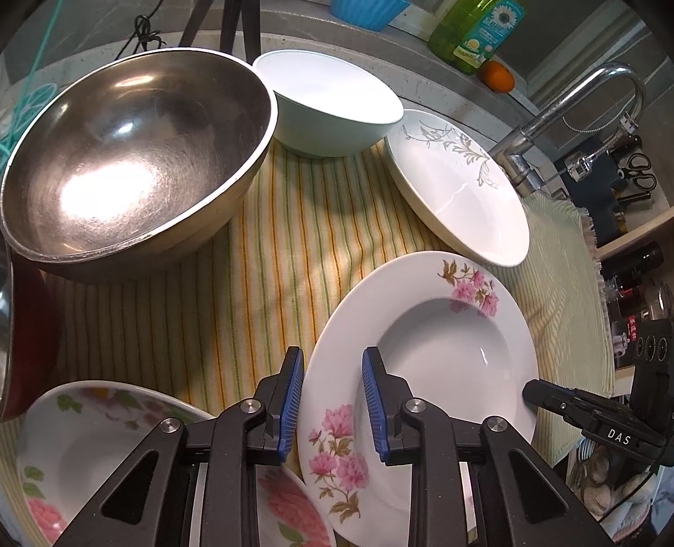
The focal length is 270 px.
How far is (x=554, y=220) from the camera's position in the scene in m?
0.35

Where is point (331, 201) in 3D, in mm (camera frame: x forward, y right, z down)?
(187, -4, -51)

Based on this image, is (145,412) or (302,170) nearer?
(145,412)

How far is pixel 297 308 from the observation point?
15.2 cm

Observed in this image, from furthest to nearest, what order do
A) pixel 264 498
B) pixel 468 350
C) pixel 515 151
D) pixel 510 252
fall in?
pixel 515 151, pixel 510 252, pixel 468 350, pixel 264 498

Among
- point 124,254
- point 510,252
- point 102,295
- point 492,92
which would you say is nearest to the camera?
point 124,254

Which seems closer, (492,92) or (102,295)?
(102,295)

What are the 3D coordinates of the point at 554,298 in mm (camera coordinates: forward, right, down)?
(275, 293, 30)

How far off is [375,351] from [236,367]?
0.241 ft

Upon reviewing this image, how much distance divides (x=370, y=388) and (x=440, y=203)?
191 millimetres

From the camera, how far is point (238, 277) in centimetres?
14.6

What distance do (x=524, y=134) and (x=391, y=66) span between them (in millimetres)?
210

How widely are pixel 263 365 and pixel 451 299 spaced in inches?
4.85

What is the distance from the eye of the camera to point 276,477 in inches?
3.58

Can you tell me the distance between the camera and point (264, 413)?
7.3 cm

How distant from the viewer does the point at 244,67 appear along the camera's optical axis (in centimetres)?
11.0

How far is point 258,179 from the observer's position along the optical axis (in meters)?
0.17

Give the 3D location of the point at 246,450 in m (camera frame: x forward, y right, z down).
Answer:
(0.060, -0.025, 0.049)

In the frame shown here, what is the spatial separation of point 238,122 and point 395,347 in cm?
15.4

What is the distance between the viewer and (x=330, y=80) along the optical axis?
160 millimetres

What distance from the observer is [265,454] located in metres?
0.06

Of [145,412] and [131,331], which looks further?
[131,331]

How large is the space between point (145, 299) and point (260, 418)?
0.10 metres
